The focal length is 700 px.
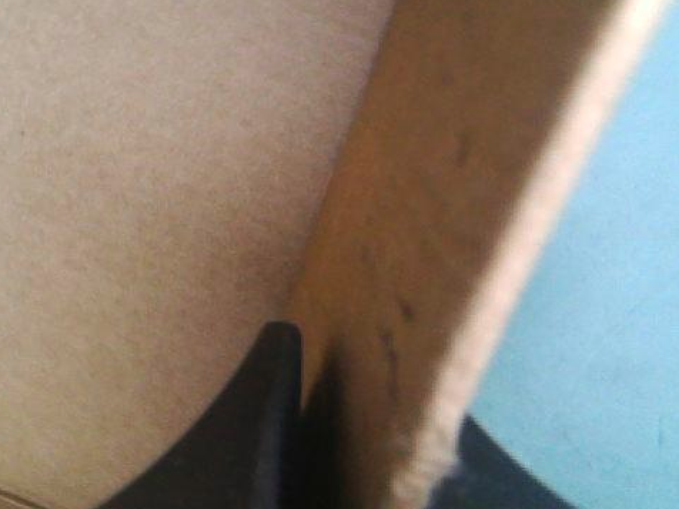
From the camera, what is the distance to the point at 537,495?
7.5cm

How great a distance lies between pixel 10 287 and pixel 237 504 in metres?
0.12

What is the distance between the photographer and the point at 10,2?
159 mm

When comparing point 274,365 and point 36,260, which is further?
point 36,260

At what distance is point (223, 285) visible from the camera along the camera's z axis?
168 mm

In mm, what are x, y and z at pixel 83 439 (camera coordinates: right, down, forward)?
(-62, 44, 175)

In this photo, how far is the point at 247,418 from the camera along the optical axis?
0.09 meters

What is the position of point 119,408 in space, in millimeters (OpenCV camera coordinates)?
(-53, 37, 174)

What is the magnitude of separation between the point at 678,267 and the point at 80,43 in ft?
0.51

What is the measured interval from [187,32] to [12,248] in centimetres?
6.6

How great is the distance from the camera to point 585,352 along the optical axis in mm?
185

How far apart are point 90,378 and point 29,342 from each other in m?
0.02

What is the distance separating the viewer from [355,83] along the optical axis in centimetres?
16.0

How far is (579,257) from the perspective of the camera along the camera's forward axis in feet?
0.60

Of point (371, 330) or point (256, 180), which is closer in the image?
point (371, 330)

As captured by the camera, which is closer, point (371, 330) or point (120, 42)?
point (371, 330)

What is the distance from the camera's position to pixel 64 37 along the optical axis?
16.0 centimetres

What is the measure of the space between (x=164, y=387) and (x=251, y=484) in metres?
0.10

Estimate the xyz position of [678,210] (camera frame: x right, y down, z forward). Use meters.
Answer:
(0.085, -0.011, 0.180)

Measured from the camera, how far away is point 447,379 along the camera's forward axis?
7.1 cm

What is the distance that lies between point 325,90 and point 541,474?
4.44 inches
